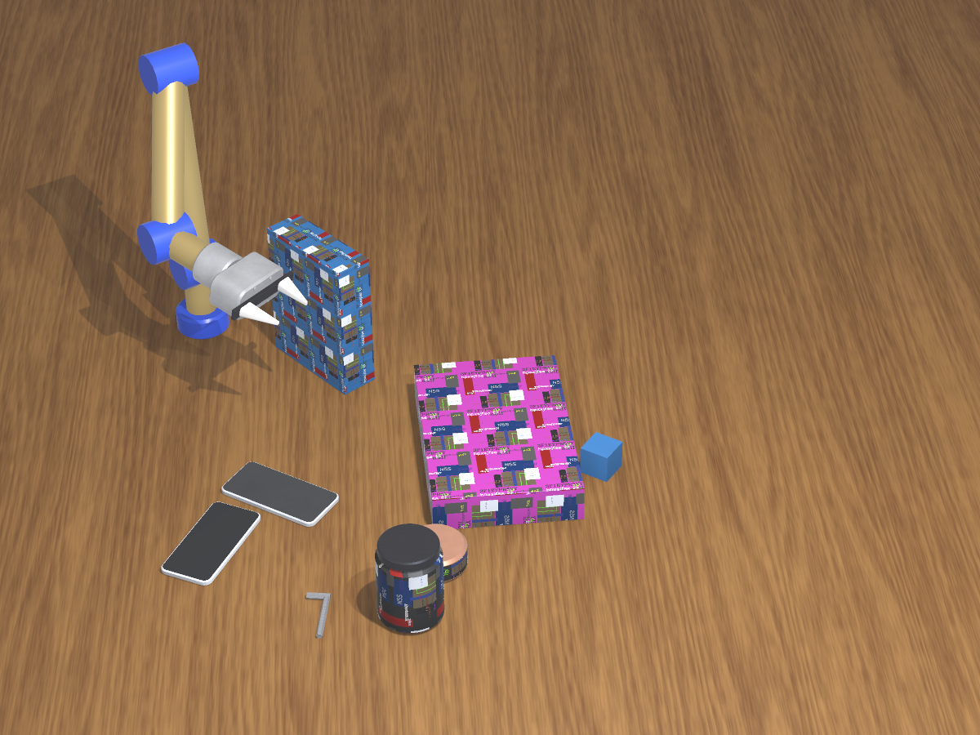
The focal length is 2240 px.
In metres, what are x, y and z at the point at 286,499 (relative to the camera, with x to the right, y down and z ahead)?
(-0.275, 0.178, 3.021)

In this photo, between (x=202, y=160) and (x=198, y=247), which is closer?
(x=198, y=247)

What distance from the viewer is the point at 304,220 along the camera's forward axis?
10.530 ft

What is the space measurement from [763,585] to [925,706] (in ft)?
0.921

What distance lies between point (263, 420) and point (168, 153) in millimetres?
398

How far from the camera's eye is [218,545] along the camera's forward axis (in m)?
2.945

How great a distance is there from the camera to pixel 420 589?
277.1 centimetres

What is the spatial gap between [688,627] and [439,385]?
548 mm

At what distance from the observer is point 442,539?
2911mm

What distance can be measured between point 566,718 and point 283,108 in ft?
5.076

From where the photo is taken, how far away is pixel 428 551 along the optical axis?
2.765 m

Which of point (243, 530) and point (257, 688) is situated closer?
point (257, 688)

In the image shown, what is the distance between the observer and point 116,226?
359.0 centimetres

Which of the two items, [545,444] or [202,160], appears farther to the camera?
[202,160]

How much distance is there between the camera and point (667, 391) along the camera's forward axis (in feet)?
10.573

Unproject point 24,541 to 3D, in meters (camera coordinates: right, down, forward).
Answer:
(-0.616, 0.230, 2.969)

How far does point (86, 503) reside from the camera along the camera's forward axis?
9.944 ft
